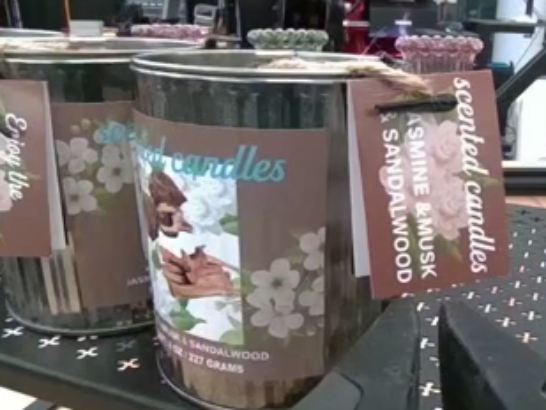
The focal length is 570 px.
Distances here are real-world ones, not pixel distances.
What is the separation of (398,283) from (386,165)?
0.091ft

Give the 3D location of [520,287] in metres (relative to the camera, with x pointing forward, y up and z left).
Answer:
(0.219, -0.033, -0.100)

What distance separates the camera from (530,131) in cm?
81.0

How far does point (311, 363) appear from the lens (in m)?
0.149

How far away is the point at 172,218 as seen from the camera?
0.149 metres

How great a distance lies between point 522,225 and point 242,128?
19.9cm

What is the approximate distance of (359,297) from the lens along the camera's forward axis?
150mm

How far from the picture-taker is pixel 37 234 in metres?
0.185

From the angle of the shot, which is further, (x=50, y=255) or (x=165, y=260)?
(x=50, y=255)

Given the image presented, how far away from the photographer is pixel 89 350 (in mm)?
195

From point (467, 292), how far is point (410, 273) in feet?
0.327

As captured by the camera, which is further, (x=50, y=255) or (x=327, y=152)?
(x=50, y=255)

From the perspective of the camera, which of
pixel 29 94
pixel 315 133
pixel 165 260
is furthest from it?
pixel 29 94

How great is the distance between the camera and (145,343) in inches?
7.75

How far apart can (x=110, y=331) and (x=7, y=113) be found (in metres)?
0.076

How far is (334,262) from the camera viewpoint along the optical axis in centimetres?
14.3

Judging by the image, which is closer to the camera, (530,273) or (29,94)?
(29,94)

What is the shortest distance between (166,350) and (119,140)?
6.8cm

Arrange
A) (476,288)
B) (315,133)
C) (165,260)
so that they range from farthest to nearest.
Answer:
(476,288) > (165,260) > (315,133)

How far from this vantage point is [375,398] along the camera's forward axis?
6.5cm

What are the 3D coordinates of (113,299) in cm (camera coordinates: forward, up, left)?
(20.6, -3.2, 5.3)

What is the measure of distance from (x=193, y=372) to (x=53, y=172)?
74 mm

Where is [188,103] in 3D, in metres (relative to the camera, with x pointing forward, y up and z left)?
(0.138, 0.023, 0.019)
